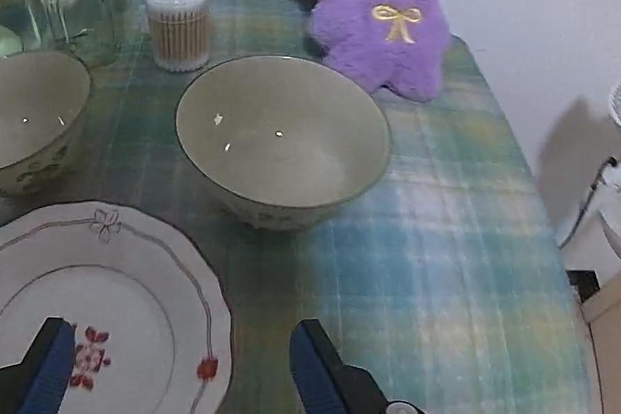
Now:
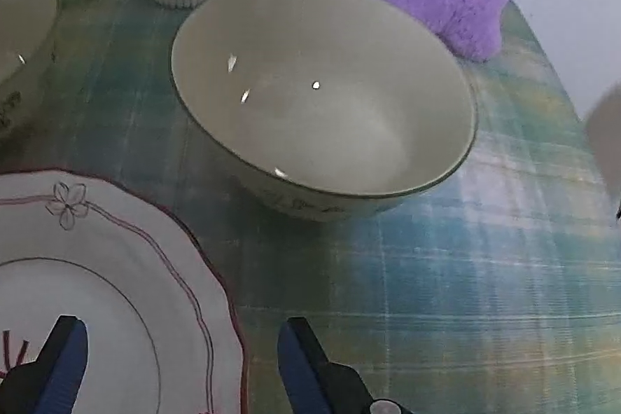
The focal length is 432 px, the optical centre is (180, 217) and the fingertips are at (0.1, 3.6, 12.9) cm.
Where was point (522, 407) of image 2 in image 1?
[457, 366]
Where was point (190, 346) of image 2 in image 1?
[196, 317]
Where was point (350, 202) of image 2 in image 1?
[300, 211]
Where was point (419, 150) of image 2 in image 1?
[354, 175]
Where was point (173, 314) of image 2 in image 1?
[182, 298]
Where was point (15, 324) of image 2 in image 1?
[67, 312]
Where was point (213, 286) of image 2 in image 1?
[211, 278]
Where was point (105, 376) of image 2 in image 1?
[134, 344]
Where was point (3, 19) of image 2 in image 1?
[46, 87]
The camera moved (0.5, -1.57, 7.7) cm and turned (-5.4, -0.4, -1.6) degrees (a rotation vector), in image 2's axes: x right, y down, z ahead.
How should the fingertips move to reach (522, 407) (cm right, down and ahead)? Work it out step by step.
Match in image 1: (457, 366)
Lens distortion: too large to triangulate
Depth: about 14.2 cm
Right of the camera: about 16.3 cm
Down from the camera: about 9.1 cm
Offset = (right, down, depth) - fingertips = (16.3, 9.1, 14.2) - (0.1, 3.6, 12.9) = (16.2, 5.5, 1.3) cm
Between the fingers? no
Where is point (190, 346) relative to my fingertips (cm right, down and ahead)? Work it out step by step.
Match in image 1: (196, 317)
Lens distortion: small
With the camera's turn undone = (196, 317) rotated by (5.4, 0.4, 1.6) degrees = (197, 275)
Shift in y = 275 - 346 = -71 px
Pixels from centre = 275 - 217 = 58 px
Depth = (focal length * move down - pixels from centre * move ahead) / shift = (432 * (-1.57) - 58 * 7.7) / (-71) = (-678.24 - 446.6) / (-71) = -1124.84 / (-71) = 15.8 cm
Right of the camera: about 0.4 cm
Down from the camera: about 4.9 cm
Offset = (right, down, depth) - fingertips = (0.4, 4.9, 15.8) - (0.1, 3.6, 12.9) = (0.3, 1.3, 2.9) cm
Between the fingers? no
